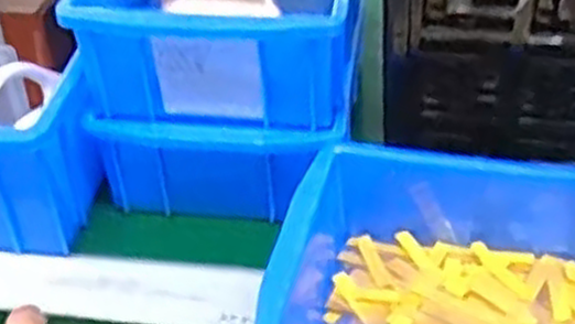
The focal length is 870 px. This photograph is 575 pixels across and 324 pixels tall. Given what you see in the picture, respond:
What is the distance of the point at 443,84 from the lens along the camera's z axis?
16.23 inches

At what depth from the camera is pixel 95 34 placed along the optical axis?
405mm

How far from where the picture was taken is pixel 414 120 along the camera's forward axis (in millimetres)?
424

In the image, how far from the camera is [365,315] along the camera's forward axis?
38.1 centimetres

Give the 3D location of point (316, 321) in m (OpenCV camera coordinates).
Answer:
(0.013, 0.072, 0.391)

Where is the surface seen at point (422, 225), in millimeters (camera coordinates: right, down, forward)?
(65, 31, 417)

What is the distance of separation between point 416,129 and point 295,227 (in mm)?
97

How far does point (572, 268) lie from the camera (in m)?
0.392

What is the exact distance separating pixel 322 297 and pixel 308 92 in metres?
0.095

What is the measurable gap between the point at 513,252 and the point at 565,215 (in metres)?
0.029

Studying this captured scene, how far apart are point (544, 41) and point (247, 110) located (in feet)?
0.457

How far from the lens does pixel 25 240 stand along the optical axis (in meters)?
0.442

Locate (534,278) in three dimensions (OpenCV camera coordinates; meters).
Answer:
(0.110, 0.052, 0.385)

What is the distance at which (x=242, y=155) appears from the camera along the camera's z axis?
1.408 feet

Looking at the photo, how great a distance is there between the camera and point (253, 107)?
41.8cm

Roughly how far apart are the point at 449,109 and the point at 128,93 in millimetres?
156

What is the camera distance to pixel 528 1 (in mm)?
361

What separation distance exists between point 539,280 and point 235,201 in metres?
0.158
